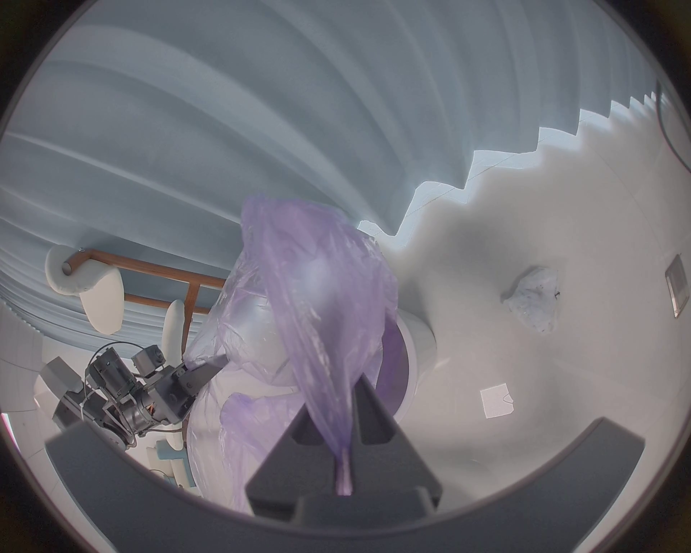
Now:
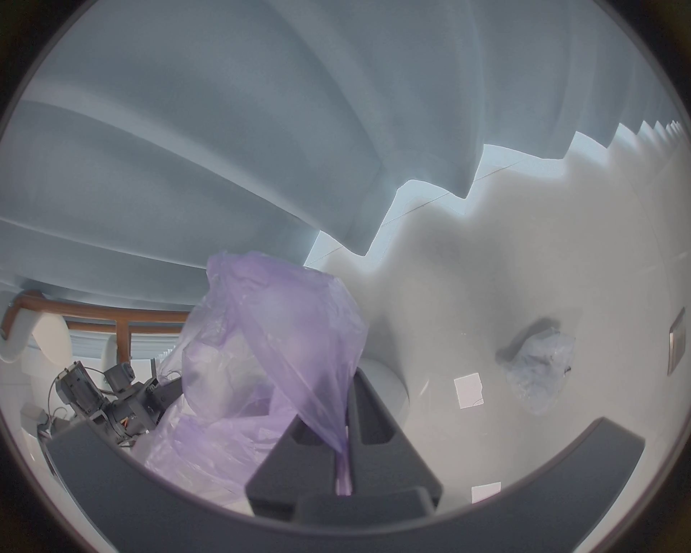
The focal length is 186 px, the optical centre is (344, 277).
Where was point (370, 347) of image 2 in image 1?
[402, 305]
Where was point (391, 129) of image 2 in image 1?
[408, 146]
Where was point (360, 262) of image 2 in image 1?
[392, 241]
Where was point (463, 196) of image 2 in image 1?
[462, 187]
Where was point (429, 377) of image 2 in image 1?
[450, 321]
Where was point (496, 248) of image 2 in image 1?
[490, 221]
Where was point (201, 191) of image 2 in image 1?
[286, 183]
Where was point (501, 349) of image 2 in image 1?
[504, 292]
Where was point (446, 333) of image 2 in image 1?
[460, 285]
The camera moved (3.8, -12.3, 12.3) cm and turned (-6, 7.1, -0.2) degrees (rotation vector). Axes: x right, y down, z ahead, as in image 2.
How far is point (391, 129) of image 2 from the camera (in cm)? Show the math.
In image 1: (408, 146)
Lens distortion: too large to triangulate
Estimated depth ≈ 21.9 cm
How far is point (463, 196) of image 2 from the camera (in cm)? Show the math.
In image 1: (462, 187)
Lens distortion: too large to triangulate
Estimated depth ≈ 29.1 cm
